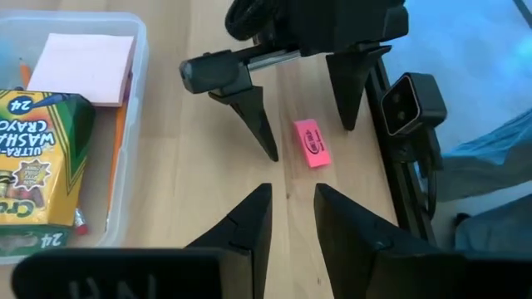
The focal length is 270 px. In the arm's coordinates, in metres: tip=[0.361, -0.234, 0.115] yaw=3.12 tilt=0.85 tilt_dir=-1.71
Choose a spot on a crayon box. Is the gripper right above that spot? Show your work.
Crayon box: pixel (36, 158)
Where the gripper would land: (263, 245)
Gap right in the picture: about -0.159 m
Gap up in the picture: about 0.048 m
Picture right, in the arm's axes = (cos(yaw), sin(yaw)) = (cos(3.12), sin(3.12)) = (-1.000, 0.022)
Picture up, in the arm's axes = (-sin(yaw), cos(yaw)) = (-0.022, -1.000)
Move = gap right * picture right + gap up * picture up = -0.159 * (-1.000, 0.022) + 0.048 * (-0.022, -1.000) = (0.158, -0.051) m
Target = tip + move = (0.361, -0.234) + (0.158, -0.051) = (0.519, -0.285) m
Length of the move = sqrt(0.158^2 + (-0.051)^2) = 0.166 m
Lined up (within 0.02 m)? 0.166 >= 0.02, so no
